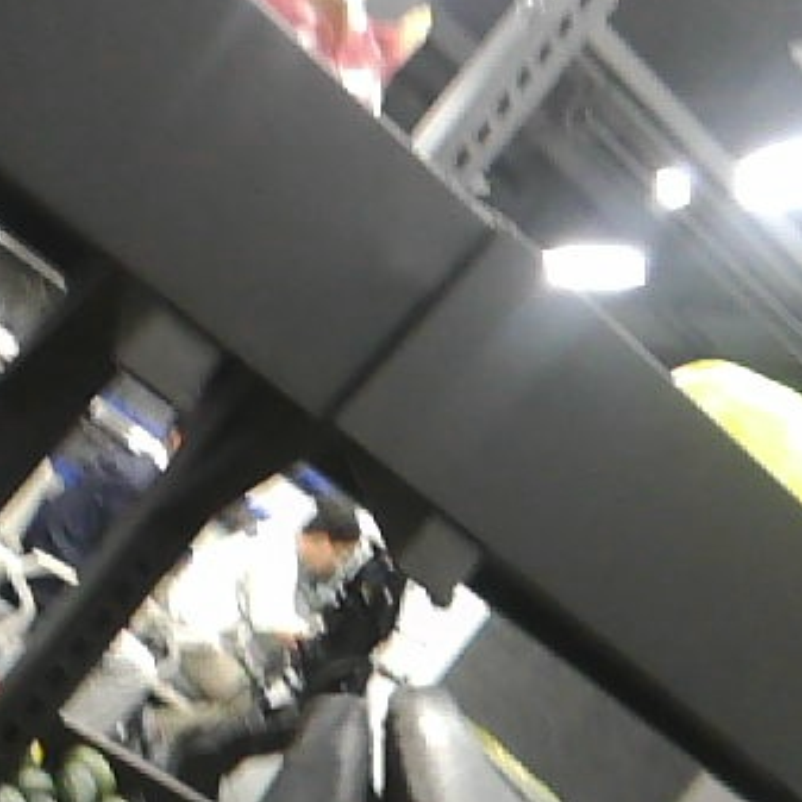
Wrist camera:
How much more must the gripper move forward for its fingers to be level with the dark shelf beam near [431, 360]? ~32.3 cm
Which way, and how far, should the hand shift sideways to be centered on the dark shelf beam near [431, 360]? Right 2.6 cm
